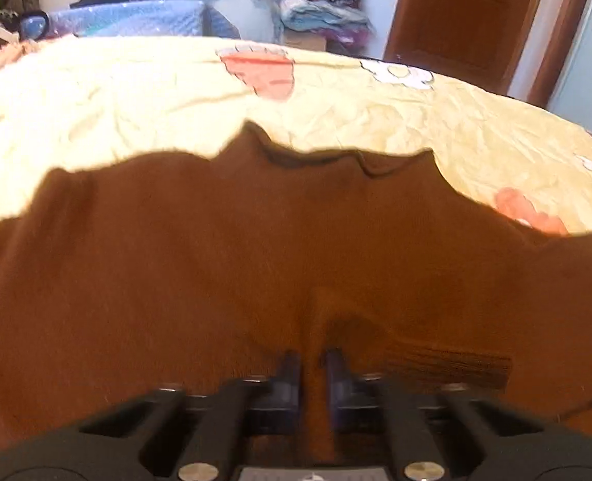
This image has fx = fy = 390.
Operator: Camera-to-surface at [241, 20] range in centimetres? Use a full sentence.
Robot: The z-distance from the camera to the surface at [241, 20] is 150.9 cm.
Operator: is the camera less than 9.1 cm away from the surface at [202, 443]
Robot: Yes
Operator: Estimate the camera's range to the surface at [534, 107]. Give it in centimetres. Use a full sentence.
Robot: The surface at [534, 107] is at a depth of 47.0 cm.
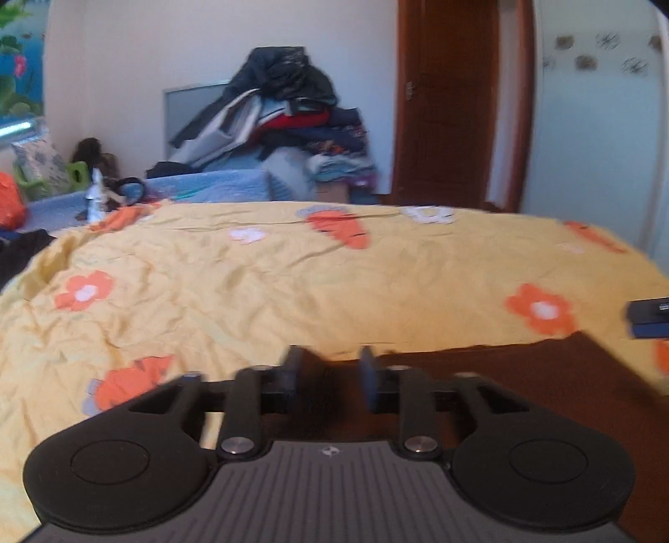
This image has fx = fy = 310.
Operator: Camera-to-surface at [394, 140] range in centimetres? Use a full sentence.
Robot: The z-distance from the camera to the surface at [394, 140] is 220.0 cm.
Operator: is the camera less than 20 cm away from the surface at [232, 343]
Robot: No
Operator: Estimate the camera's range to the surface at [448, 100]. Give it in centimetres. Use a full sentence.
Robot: The surface at [448, 100] is at a depth of 204.3 cm.
